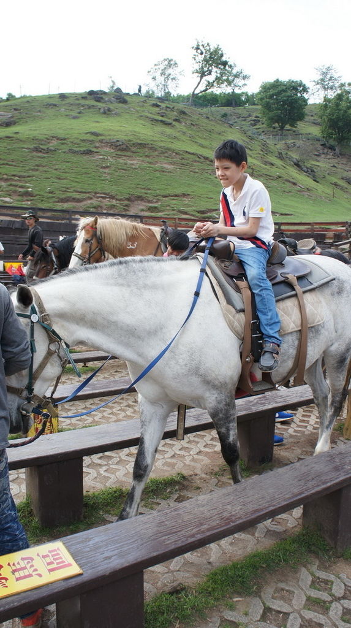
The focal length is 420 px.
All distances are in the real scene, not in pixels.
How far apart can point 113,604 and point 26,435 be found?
2.67 metres

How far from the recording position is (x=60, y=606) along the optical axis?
2.09 m

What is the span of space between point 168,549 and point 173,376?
2.92ft

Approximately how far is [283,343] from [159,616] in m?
1.82

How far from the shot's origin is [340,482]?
9.07 feet

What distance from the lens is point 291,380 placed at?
248 inches

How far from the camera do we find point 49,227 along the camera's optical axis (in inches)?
667

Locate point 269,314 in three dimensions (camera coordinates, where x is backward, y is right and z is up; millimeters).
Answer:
(-2756, 614, -6)

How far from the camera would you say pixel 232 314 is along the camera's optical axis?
2.63 meters

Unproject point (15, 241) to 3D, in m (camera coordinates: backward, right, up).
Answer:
(-15.41, -5.84, 2.62)

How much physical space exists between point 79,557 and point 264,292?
183cm

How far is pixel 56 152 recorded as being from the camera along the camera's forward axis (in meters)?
39.6

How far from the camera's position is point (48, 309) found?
2182 millimetres

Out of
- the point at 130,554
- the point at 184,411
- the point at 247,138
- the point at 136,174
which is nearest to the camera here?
the point at 130,554

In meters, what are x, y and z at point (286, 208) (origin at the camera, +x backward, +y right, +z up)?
(-36.28, 9.55, 9.00)

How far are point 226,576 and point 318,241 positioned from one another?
2066 cm

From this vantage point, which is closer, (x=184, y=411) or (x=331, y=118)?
(x=184, y=411)

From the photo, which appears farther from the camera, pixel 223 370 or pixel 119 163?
pixel 119 163

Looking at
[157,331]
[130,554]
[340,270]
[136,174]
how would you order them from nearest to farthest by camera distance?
[130,554] < [157,331] < [340,270] < [136,174]

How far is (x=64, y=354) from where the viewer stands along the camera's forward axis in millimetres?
2184

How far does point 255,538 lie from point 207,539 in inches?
44.9

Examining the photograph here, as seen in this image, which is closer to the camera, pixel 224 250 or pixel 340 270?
pixel 224 250

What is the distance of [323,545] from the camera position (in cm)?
295
